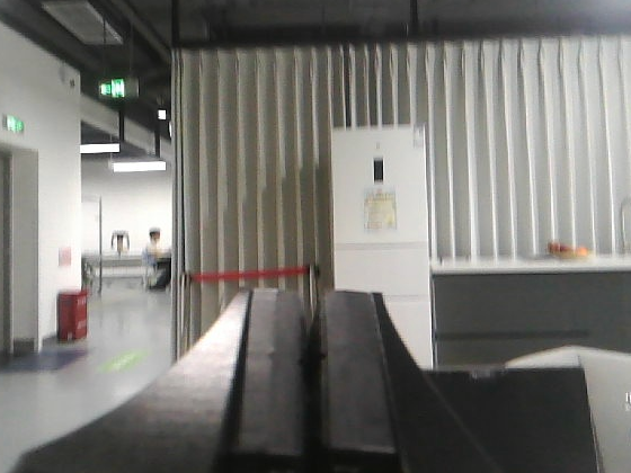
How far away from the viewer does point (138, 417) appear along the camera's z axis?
7.5 cm

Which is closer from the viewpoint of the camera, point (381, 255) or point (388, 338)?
point (388, 338)

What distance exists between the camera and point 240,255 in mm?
4216

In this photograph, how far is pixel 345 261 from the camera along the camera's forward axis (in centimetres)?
344.4

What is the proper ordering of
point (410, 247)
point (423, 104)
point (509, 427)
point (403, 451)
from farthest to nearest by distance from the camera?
point (423, 104) > point (410, 247) > point (509, 427) > point (403, 451)

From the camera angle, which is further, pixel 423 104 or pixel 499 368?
pixel 423 104

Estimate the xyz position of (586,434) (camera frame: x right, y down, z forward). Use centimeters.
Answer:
(41.0, 29.8, 86.7)

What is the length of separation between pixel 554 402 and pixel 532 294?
283.5cm

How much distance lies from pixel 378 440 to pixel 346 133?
11.153 ft

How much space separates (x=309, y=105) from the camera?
13.549 feet

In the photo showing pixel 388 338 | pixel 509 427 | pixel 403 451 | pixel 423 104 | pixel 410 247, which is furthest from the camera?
pixel 423 104

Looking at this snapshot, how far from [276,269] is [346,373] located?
413.9cm

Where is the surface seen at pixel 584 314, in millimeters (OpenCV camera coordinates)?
(1675, 484, 3522)

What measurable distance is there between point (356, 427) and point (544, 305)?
12.326ft

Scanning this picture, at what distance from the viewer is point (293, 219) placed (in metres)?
4.19

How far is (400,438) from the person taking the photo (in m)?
0.07

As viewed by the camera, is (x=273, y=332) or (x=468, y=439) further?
(x=273, y=332)

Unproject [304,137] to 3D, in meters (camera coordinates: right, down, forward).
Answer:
(-0.081, -0.746, 4.143)

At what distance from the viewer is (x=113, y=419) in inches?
2.93

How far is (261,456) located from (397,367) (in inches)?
1.05

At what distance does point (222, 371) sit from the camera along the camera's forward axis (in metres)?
0.09

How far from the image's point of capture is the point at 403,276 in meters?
3.42

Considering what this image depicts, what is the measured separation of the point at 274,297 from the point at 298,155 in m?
4.10
